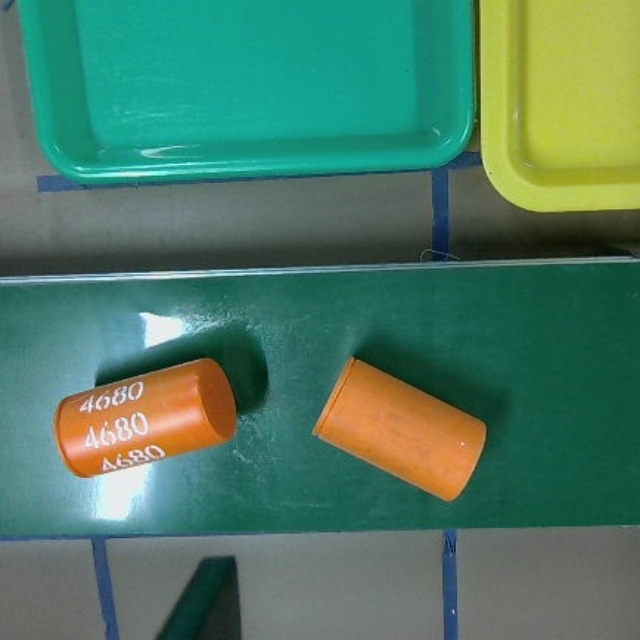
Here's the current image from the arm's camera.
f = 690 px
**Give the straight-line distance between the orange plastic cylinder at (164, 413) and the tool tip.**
22.8 centimeters.

